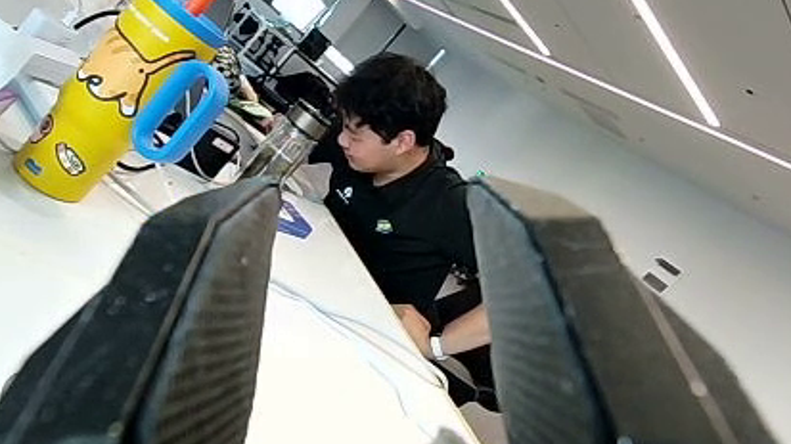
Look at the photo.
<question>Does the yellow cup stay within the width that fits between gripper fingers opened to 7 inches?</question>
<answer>Yes.</answer>
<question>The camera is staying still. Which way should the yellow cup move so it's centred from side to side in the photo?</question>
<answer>right</answer>
